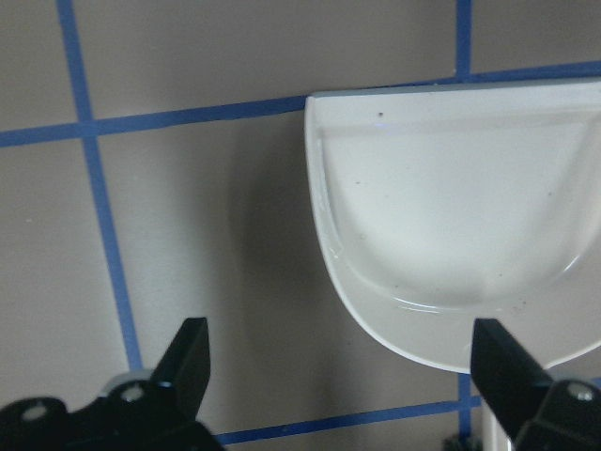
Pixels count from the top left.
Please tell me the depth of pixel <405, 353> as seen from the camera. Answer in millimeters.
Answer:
266 mm
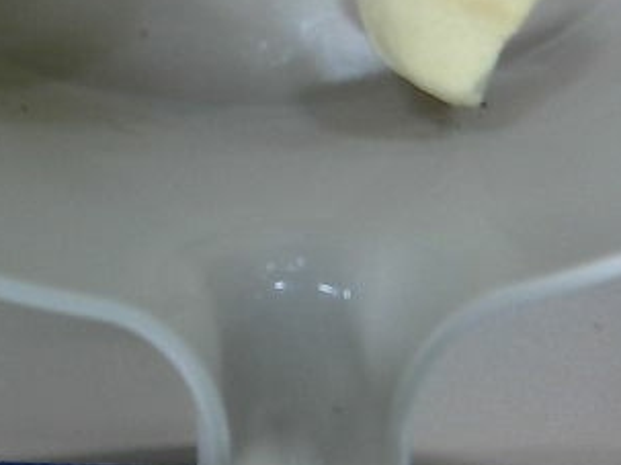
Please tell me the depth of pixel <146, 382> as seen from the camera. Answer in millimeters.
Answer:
254 mm
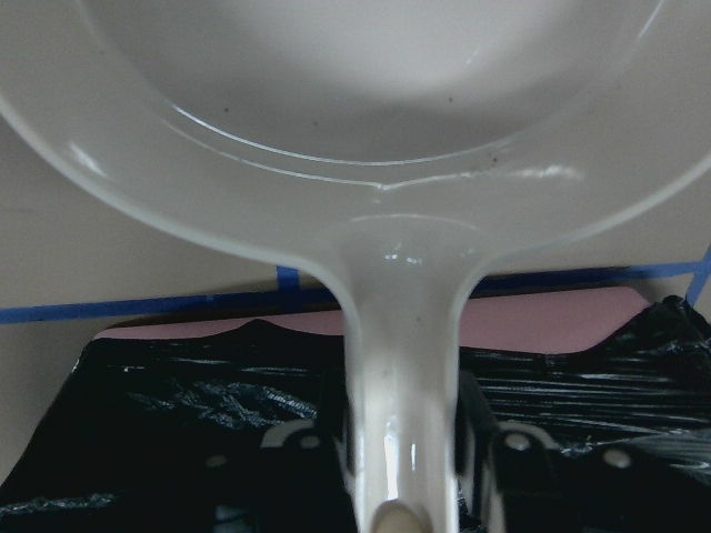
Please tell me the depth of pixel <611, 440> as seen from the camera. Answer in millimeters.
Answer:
215 mm
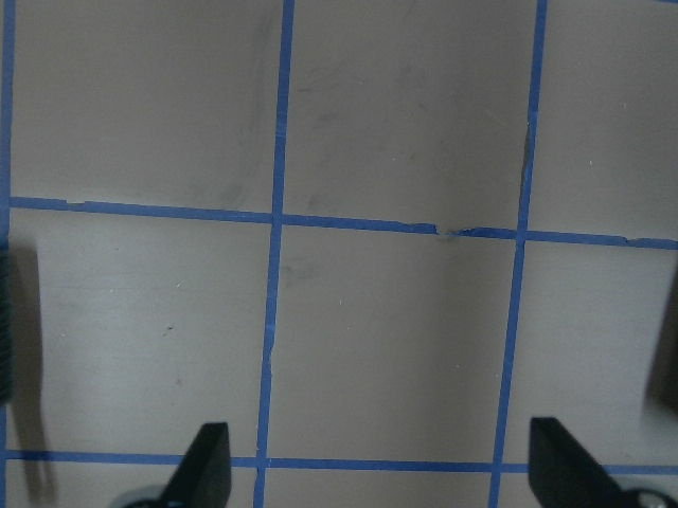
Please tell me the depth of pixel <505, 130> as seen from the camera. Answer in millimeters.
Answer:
467 mm
